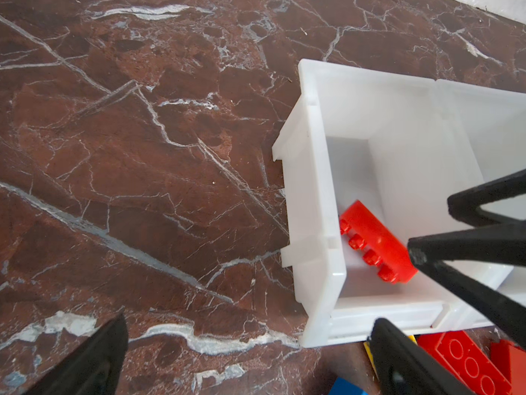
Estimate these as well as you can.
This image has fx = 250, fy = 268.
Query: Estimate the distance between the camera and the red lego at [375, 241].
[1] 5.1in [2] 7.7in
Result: [2] 7.7in
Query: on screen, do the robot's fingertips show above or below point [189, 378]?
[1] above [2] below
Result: [1] above
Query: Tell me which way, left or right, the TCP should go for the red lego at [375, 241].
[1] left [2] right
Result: [2] right
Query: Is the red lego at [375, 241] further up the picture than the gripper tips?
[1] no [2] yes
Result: [2] yes
